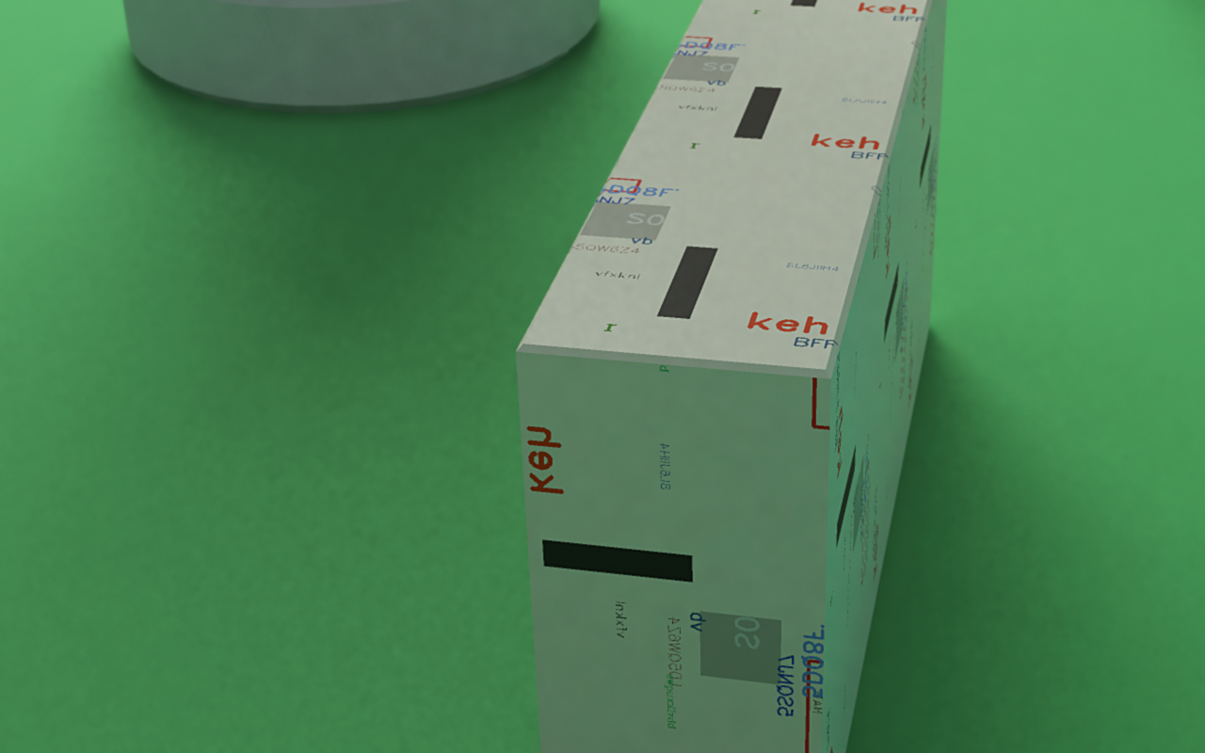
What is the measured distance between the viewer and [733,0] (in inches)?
14.43

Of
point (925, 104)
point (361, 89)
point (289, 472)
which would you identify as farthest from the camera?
point (361, 89)

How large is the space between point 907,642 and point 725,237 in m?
0.10

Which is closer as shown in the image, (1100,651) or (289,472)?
(1100,651)

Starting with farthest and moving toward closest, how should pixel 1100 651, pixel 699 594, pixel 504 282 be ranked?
pixel 504 282 → pixel 1100 651 → pixel 699 594

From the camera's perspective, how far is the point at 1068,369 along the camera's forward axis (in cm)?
42.3

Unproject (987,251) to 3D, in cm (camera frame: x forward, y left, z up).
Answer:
(46.9, -8.7, 2.8)

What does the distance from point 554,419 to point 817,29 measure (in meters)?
0.12

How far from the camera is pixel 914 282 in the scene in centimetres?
38.3

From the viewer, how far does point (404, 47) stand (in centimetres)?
53.9

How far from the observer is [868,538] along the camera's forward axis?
0.33 metres

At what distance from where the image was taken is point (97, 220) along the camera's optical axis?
0.50 metres

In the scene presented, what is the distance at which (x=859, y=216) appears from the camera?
291 mm

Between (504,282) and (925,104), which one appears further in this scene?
(504,282)

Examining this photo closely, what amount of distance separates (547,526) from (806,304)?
0.04m

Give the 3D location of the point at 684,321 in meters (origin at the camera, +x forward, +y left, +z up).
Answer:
(0.266, -0.011, 0.007)

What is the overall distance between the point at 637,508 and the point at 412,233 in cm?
22.8

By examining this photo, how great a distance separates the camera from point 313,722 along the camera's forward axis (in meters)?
0.34

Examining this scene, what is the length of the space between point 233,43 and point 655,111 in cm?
24.5

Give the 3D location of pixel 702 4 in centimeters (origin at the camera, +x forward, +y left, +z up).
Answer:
(36.6, -1.8, 6.5)

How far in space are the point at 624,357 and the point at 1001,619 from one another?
0.397 ft

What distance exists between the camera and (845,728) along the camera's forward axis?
32.0 centimetres

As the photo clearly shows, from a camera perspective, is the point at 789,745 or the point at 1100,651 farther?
the point at 1100,651
